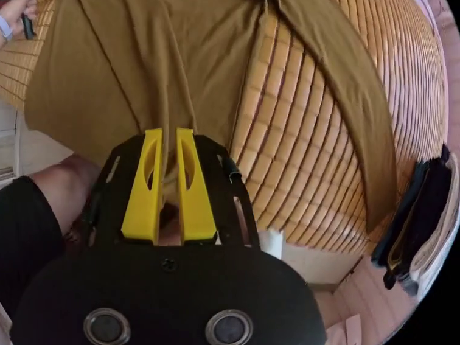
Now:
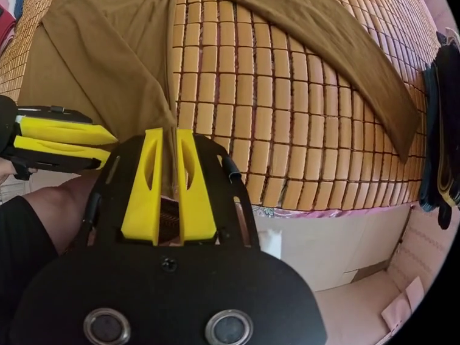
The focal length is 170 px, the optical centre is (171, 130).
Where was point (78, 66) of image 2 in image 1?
[118, 61]
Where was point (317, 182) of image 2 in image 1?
[305, 226]
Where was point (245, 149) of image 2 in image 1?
[267, 195]
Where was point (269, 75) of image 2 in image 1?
[306, 142]
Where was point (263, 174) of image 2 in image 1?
[272, 214]
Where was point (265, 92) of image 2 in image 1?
[298, 155]
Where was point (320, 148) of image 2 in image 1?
[319, 203]
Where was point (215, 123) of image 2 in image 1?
[252, 170]
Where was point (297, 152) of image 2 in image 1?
[301, 204]
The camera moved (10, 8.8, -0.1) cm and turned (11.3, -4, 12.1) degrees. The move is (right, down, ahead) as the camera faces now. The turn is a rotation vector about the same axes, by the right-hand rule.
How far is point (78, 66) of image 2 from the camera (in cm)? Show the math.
In image 1: (118, 61)
Lens distortion: too large to triangulate
Estimated depth ~ 31.2 cm
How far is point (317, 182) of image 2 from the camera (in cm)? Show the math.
In image 1: (305, 226)
Lens distortion: too large to triangulate
Estimated depth ~ 17.4 cm
